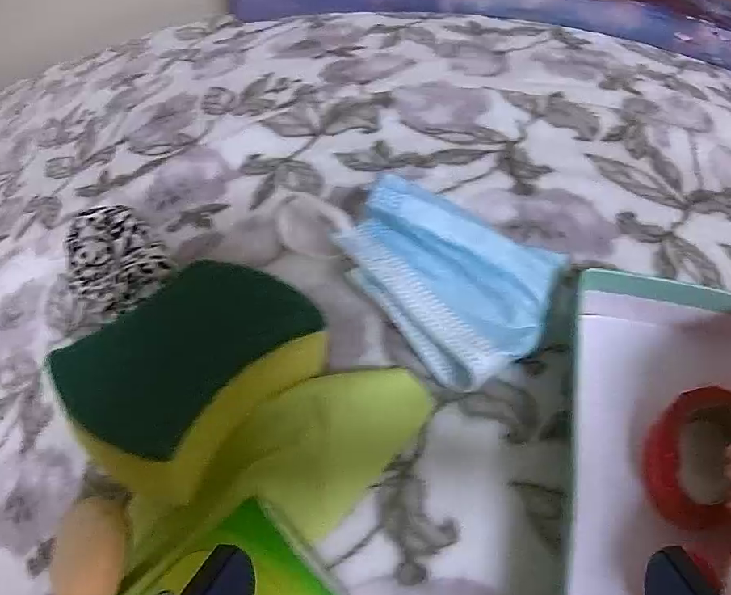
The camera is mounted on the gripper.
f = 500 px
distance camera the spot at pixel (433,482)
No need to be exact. 0.18 m
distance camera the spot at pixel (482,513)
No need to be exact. 0.17 m
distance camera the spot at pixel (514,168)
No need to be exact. 0.26 m
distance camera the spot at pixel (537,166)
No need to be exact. 0.26 m
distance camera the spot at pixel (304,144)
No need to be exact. 0.30 m
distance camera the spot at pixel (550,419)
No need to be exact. 0.18 m
